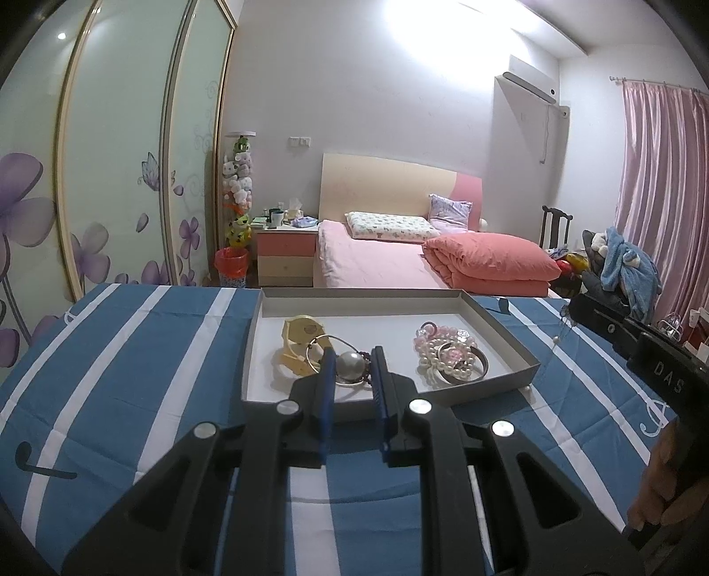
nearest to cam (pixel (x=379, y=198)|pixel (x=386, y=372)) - Pixel (x=386, y=372).
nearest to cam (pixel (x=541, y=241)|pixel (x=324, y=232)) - Pixel (x=324, y=232).
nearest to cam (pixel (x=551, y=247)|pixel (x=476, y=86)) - Pixel (x=476, y=86).
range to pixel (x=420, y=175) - 2.1 m.
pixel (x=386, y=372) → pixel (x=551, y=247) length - 2.9 m.
